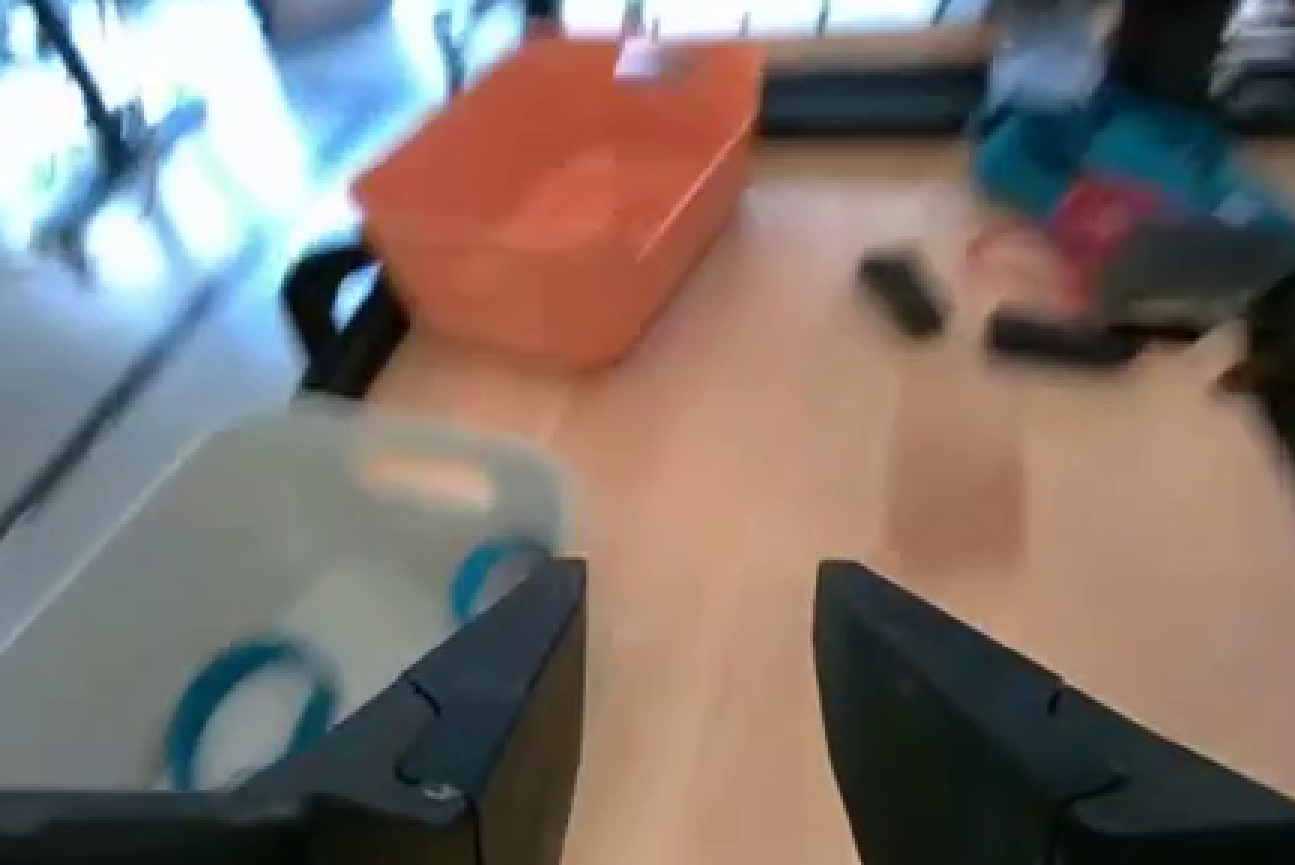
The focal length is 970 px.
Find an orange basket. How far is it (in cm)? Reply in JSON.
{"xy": [548, 199], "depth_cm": 54.9}
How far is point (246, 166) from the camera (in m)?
2.69
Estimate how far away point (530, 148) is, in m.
0.55
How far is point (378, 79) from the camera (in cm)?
298.3
